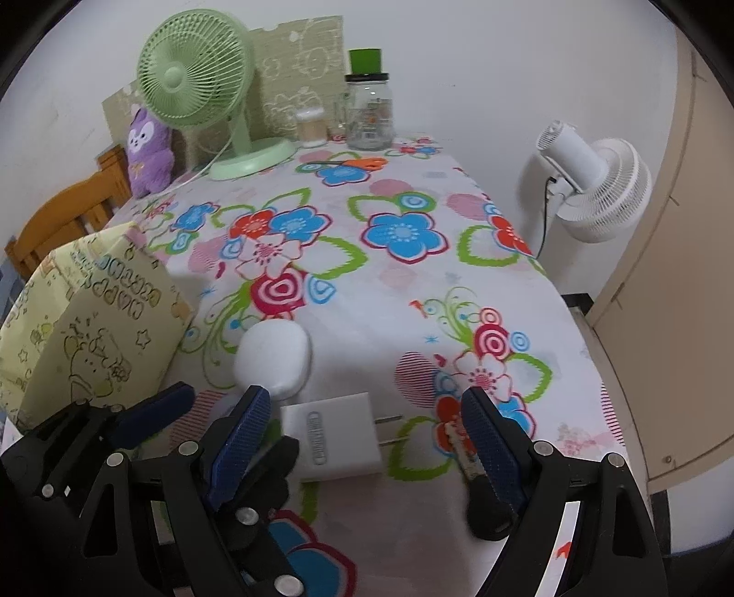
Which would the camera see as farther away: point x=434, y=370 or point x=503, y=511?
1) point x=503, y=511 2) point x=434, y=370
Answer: 2
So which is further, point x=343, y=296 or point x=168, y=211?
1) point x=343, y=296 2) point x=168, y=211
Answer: 2
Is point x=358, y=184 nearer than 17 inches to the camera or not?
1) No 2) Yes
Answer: 2
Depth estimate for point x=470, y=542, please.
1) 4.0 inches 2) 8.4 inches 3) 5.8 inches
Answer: 1
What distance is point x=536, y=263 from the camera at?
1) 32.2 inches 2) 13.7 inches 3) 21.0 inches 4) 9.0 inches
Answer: 4
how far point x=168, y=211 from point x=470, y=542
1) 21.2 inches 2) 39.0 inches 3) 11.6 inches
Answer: 1
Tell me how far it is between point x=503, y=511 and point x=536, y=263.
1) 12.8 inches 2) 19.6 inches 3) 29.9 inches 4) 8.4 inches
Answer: 4
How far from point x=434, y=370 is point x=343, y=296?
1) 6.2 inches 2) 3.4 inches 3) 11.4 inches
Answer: 2
